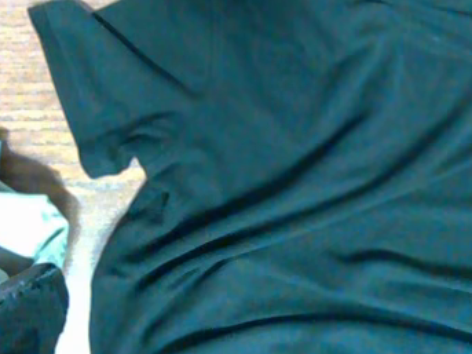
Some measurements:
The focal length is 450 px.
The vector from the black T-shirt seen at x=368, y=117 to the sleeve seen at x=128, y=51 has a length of 22.0 cm.
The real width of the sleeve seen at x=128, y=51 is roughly 12.8 cm.
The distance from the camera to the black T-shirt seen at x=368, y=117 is 41.4 cm.
